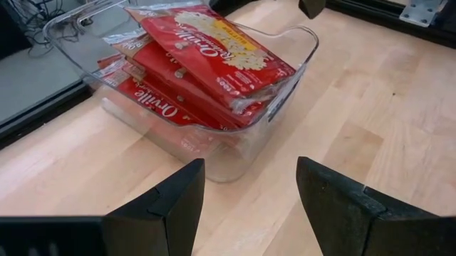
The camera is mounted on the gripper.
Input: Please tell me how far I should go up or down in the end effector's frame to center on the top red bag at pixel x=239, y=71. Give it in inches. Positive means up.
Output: +1.4
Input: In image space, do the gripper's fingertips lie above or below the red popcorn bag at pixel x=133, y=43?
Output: Below
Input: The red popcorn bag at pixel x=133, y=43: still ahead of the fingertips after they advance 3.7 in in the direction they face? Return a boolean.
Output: True
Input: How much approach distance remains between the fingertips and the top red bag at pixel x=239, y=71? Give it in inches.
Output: 4.6
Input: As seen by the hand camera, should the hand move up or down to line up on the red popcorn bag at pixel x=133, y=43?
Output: up
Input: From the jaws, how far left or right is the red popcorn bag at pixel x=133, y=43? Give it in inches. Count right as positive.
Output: -4.2
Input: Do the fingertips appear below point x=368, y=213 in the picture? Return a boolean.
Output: False
